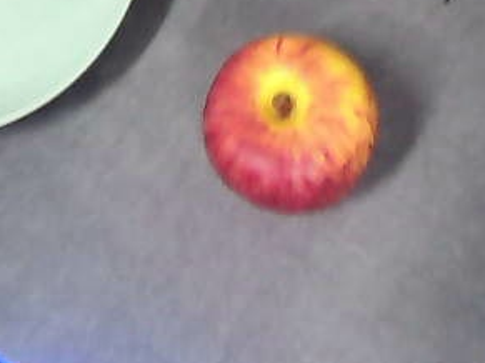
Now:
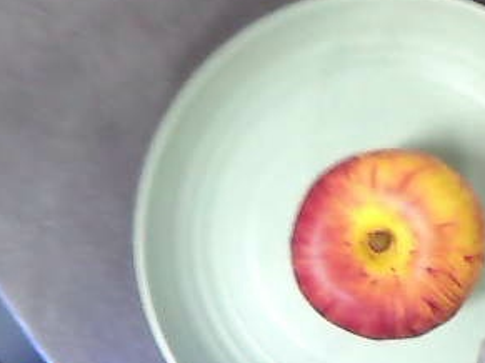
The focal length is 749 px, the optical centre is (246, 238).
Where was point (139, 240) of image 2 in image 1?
out of view
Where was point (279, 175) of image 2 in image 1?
out of view
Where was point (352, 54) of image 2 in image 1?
out of view
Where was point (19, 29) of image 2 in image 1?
out of view
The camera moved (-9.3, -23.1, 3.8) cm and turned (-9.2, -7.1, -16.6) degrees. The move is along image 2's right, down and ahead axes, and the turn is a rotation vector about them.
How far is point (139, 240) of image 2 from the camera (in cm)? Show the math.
Match in image 1: out of view, so can't triangulate
Depth by eye ~ 32.5 cm
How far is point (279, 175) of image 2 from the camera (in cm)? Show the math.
Match in image 1: out of view, so can't triangulate
Depth by eye ~ 33.2 cm
